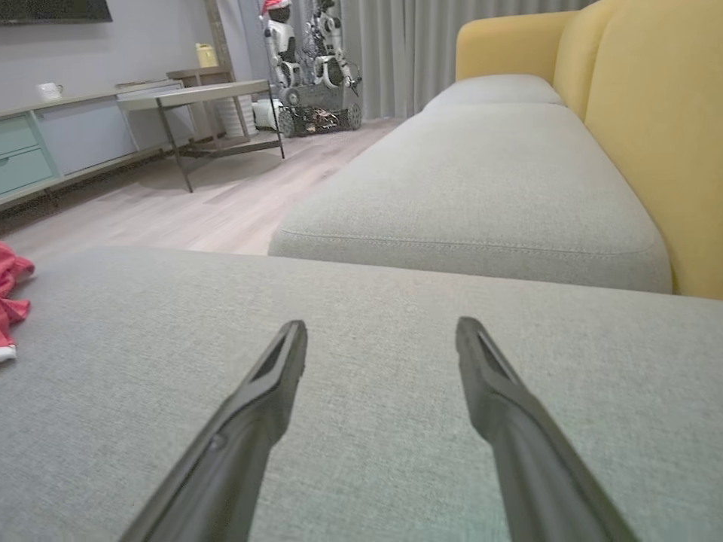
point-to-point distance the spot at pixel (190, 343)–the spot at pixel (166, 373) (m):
0.030
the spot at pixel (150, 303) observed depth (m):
0.328
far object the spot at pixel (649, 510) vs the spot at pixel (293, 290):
spot at pixel (293, 290)
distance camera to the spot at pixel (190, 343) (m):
0.266
